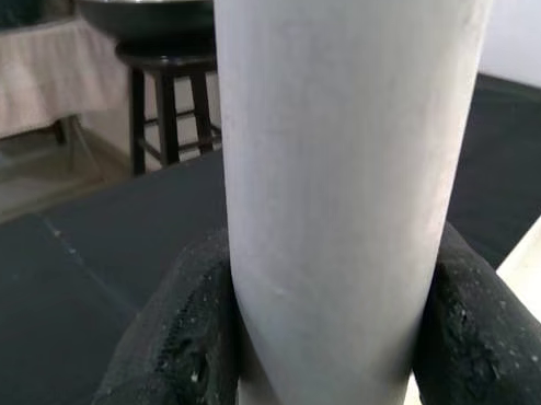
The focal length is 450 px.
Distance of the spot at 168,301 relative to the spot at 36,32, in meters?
Approximately 1.053m.
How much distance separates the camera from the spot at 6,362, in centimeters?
25.1cm from the camera.
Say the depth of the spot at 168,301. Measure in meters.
About 0.069m.
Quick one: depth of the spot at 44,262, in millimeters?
It's 320mm away.
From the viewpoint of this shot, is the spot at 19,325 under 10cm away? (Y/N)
N
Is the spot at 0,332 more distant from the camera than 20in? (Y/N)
N
